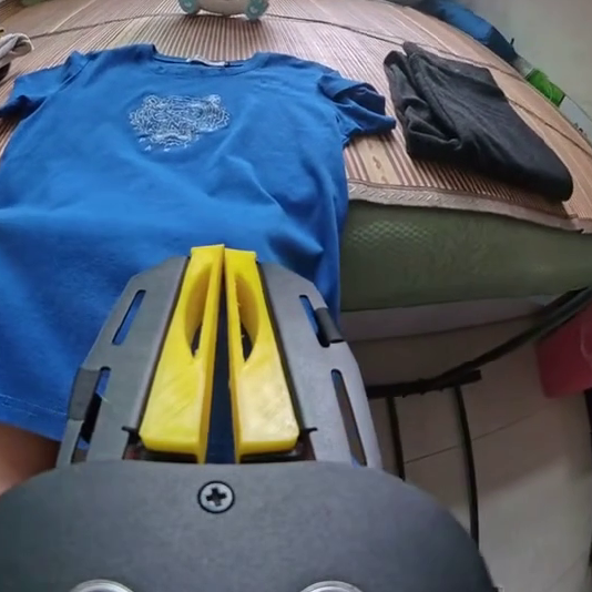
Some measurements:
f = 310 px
Find the depth of pixel (461,210). Use cm. Round it. 40
Let me know the depth of pixel (190,6). Use cm. Round it. 58
What depth would a depth sensor at the camera report for pixel (411,135), in cm? Round it. 41
Range to pixel (449,350), in cm? Round it. 96
At what distance from the camera does pixel (381,200) appear, in cm? Round it. 38
Estimate how far from the lens pixel (375,186) is. Use cm. Round it. 38
How far back from the lens is pixel (247,78), in cm? Round it. 45
